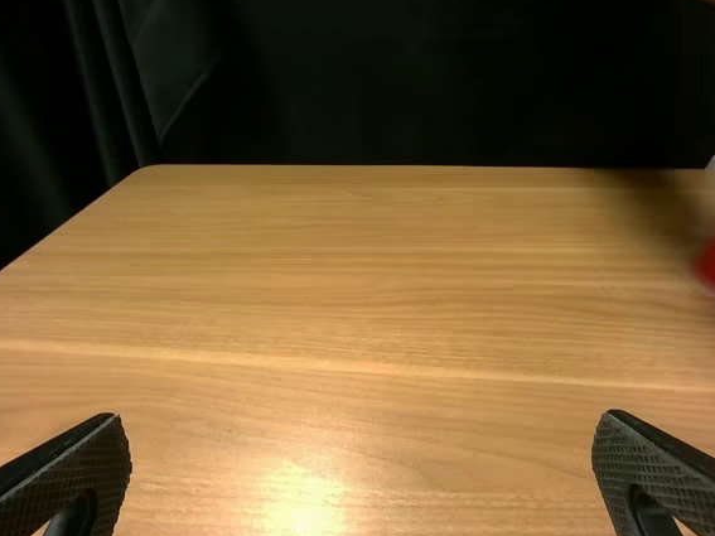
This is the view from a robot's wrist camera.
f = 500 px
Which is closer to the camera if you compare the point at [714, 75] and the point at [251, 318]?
the point at [251, 318]
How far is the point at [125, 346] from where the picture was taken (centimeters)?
35.0 cm
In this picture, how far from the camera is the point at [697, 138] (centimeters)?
58.4 cm
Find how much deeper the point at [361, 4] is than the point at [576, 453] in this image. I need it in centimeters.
31.4 cm
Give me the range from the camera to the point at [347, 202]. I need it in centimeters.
53.0 cm
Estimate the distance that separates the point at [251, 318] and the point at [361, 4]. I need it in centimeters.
40.8 cm
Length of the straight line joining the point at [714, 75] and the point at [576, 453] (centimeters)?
51.3 cm
